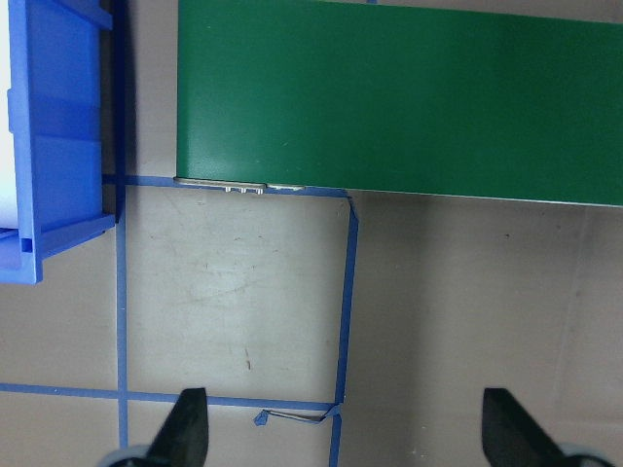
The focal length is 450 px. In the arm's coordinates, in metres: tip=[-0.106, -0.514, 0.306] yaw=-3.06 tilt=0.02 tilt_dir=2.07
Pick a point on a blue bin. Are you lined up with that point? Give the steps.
Blue bin: pixel (54, 33)
Spot straight below the gripper: (326, 251)
Error right in the image ≈ -0.212 m
Error up in the image ≈ 0.193 m
Image right, in the arm's axes = (cos(yaw), sin(yaw)) = (cos(-3.06), sin(-3.06)) = (-0.997, -0.082)
Image up, in the arm's axes = (-sin(yaw), cos(yaw)) = (0.082, -0.997)
Move = error right × image right + error up × image up = -0.212 × (-0.997, -0.082) + 0.193 × (0.082, -0.997) = (0.227, -0.175) m
Goal = tip + move = (-0.106, -0.514) + (0.227, -0.175) = (0.121, -0.689) m
Length of the move = √(0.227² + (-0.175)²) = 0.287 m
Lined up (within 0.02 m)? 0.287 ≥ 0.02, so no
